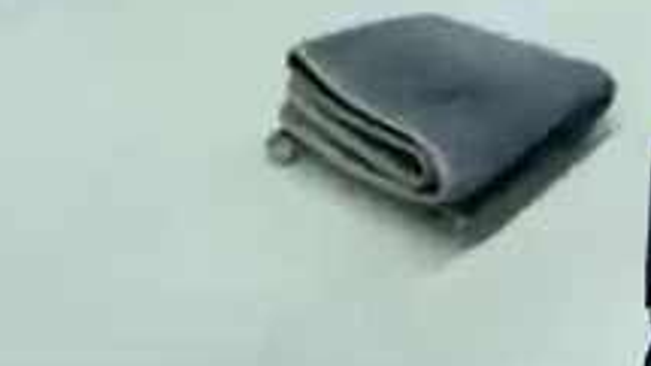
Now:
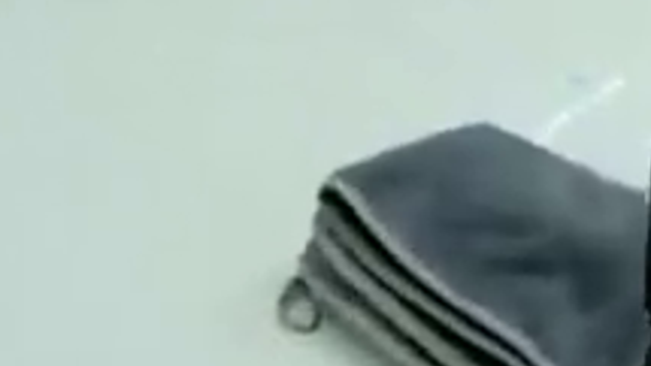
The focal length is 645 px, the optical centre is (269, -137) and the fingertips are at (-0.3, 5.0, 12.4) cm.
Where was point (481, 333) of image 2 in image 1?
[396, 136]
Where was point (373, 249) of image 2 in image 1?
[324, 93]
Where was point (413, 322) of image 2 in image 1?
[352, 138]
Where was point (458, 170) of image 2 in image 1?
[394, 36]
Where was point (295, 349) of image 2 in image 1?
[279, 177]
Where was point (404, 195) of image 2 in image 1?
[349, 54]
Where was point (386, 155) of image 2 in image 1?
[340, 32]
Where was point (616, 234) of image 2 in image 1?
[509, 67]
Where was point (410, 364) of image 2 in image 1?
[351, 170]
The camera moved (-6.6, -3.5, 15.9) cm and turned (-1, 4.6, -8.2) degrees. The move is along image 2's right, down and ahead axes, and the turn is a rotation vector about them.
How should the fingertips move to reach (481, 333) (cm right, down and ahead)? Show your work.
Match in image 1: (396, 136)
Lens distortion: too large to triangulate
Estimated depth ≈ 20.7 cm
Right of the camera ≈ 9.0 cm
Down from the camera ≈ 19.8 cm
From the fingertips = (right, down, depth) - fingertips = (9.0, 19.8, 20.7) - (-0.3, 5.0, 12.4) = (9.3, 14.8, 8.3) cm
Would closing now pinch that exact spot? no
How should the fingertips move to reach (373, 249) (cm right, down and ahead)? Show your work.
Match in image 1: (324, 93)
Lens distortion: too large to triangulate
Estimated depth ≈ 26.6 cm
Right of the camera ≈ 5.0 cm
Down from the camera ≈ 18.5 cm
From the fingertips = (right, down, depth) - fingertips = (5.0, 18.5, 26.6) - (-0.3, 5.0, 12.4) = (5.3, 13.5, 14.2) cm
Would closing now pinch that exact spot? no
